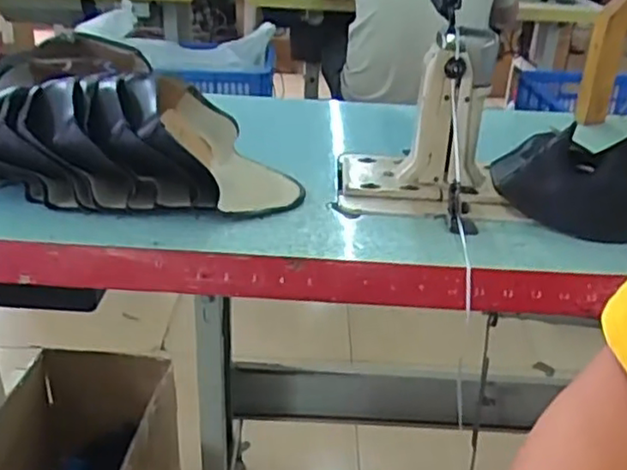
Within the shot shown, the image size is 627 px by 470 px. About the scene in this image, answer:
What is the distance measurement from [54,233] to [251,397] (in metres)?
0.661

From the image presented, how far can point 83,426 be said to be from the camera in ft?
4.064

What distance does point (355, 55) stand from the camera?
175.8 centimetres

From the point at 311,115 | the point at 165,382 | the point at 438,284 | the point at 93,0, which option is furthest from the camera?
the point at 93,0

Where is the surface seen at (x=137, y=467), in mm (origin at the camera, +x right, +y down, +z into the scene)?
(-281, 373, 1047)

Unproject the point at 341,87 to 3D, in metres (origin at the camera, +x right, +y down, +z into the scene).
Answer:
(0.089, -0.466, 2.062)

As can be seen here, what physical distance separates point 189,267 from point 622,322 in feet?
1.193

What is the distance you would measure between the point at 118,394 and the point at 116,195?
0.707 meters

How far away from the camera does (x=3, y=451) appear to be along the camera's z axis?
3.971 feet

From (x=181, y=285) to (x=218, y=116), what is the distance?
0.767ft

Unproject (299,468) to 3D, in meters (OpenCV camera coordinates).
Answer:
(-0.028, 0.473, 1.325)

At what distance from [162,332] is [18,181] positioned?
1010 mm

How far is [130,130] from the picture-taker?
60.1cm

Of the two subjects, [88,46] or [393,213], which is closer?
[393,213]

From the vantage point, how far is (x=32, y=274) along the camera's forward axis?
1.944ft

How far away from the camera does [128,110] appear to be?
2.034 ft

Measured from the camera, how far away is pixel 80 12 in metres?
2.137

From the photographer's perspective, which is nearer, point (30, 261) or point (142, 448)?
point (30, 261)

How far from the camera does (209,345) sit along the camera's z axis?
100.3 centimetres

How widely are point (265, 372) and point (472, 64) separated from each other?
68.9 centimetres

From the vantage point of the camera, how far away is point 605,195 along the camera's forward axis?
0.619 meters

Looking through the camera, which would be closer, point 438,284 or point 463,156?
point 438,284

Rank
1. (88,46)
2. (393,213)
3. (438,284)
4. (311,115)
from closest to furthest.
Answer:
(438,284)
(393,213)
(88,46)
(311,115)
